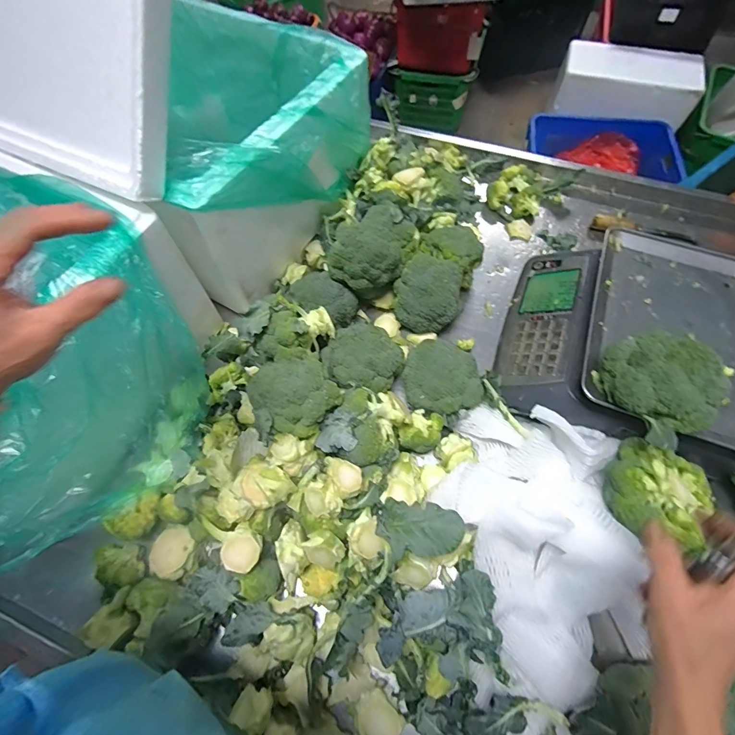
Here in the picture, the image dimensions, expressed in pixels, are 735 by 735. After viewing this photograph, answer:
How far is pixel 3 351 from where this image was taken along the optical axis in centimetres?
22.9

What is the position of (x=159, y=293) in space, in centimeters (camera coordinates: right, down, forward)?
(-25.4, -9.0, 46.4)

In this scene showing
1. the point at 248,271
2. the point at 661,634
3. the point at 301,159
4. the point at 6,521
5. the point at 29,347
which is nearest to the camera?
the point at 29,347

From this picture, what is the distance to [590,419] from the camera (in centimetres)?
55.2

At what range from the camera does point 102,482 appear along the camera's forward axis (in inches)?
19.70

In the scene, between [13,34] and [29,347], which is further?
[13,34]

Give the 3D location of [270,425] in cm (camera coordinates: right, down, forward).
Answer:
(-12.6, 7.5, 49.5)

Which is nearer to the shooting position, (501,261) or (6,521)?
(6,521)

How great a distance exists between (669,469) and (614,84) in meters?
1.766

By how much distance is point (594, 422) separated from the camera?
55.0 centimetres

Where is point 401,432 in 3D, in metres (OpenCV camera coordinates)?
(0.049, 0.094, 0.550)

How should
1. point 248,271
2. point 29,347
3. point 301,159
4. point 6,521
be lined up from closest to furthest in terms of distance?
point 29,347, point 6,521, point 301,159, point 248,271

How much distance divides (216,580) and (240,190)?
1.678 feet

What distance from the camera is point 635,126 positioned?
1.573 m

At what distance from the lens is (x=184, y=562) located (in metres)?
0.492

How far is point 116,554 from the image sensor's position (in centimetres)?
48.8

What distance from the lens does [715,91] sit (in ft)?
5.500

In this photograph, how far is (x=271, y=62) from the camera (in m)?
0.686

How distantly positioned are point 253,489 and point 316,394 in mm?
140

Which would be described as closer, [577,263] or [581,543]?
[581,543]

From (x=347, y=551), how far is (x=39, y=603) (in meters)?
0.432

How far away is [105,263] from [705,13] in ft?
7.438

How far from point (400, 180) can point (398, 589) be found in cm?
65.0
